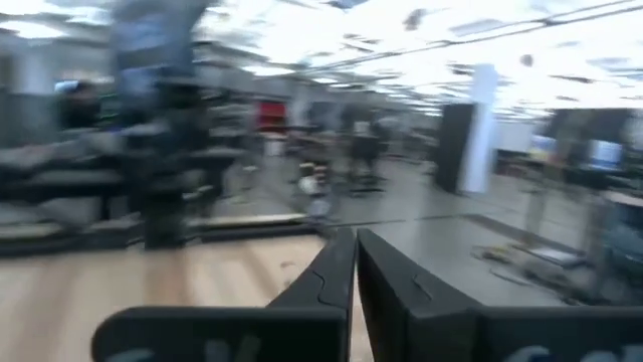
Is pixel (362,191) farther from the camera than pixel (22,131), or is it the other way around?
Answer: pixel (362,191)
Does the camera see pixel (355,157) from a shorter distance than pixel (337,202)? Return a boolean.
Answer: false
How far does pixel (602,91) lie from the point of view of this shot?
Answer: 3.69 m
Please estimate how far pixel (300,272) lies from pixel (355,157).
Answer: 4.50 m
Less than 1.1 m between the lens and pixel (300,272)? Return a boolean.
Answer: true
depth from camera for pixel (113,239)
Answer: 0.64 m
